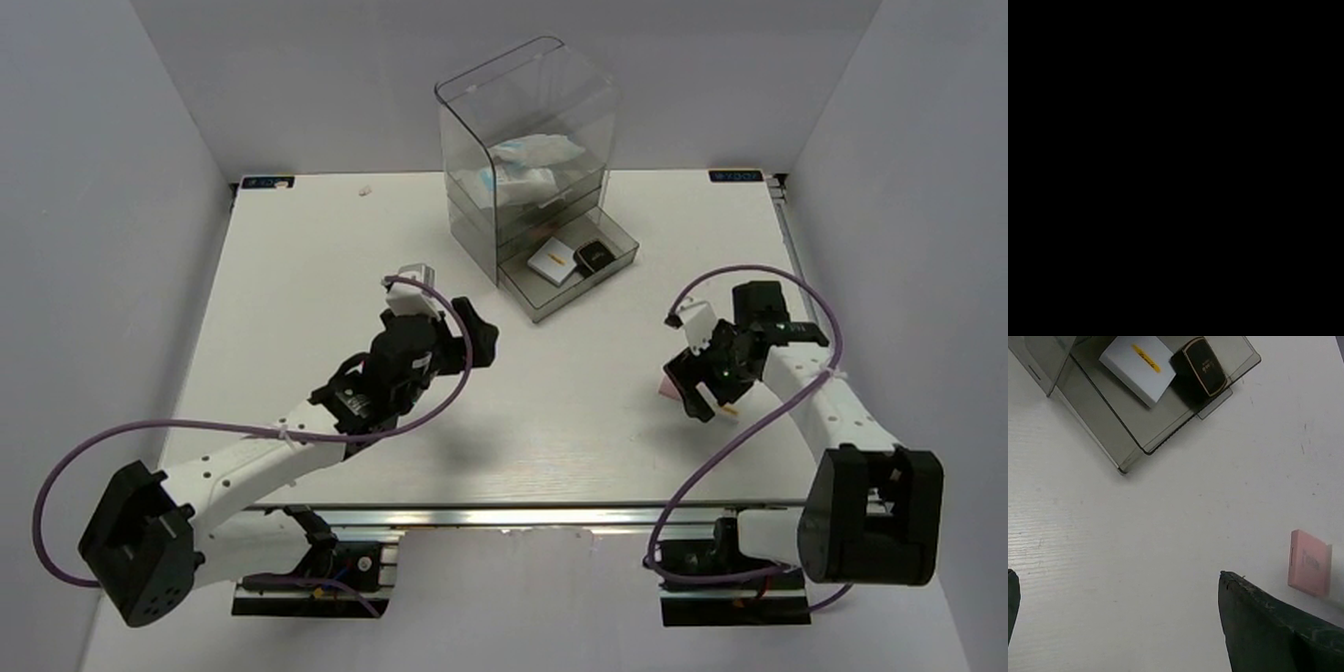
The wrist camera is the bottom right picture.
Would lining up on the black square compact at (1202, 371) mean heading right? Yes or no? yes
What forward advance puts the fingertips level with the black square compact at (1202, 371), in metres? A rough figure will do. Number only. 0.32
